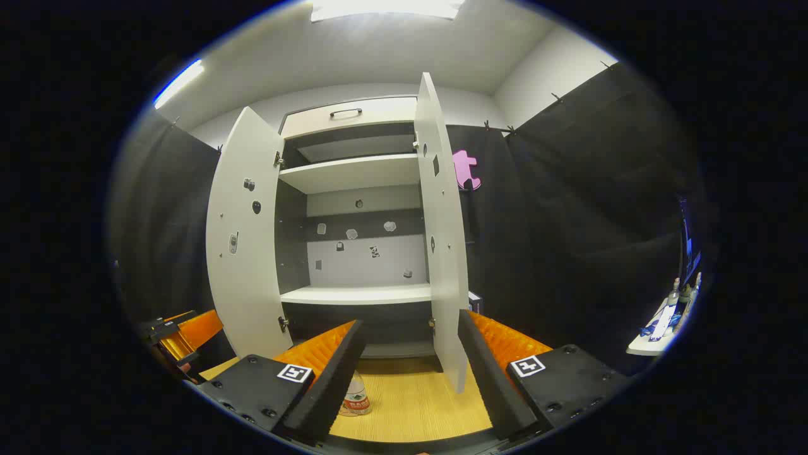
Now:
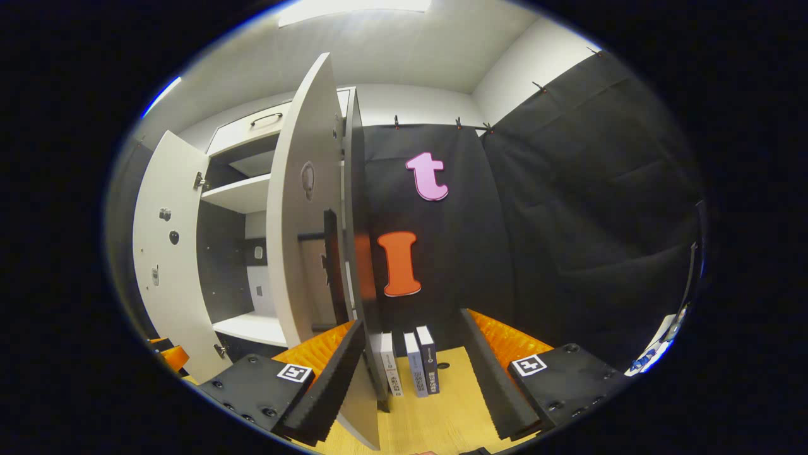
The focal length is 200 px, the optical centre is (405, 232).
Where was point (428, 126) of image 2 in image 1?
[462, 127]
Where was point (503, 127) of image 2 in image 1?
[524, 131]
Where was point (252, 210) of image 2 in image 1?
[314, 192]
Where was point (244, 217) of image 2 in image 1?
[306, 197]
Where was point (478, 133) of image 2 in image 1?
[503, 134]
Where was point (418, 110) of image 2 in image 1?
[451, 110]
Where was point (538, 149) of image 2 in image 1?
[554, 152]
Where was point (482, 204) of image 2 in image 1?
[508, 195]
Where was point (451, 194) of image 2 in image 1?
[483, 186]
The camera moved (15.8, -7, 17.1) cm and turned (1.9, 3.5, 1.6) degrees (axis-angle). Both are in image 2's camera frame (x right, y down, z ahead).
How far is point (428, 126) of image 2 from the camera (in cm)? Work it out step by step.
Same point in image 1: (462, 127)
Lens distortion: too large to triangulate
Estimated depth ≈ 102.3 cm
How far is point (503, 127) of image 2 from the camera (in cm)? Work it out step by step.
Same point in image 1: (524, 131)
Lens distortion: too large to triangulate
Estimated depth ≈ 92.5 cm
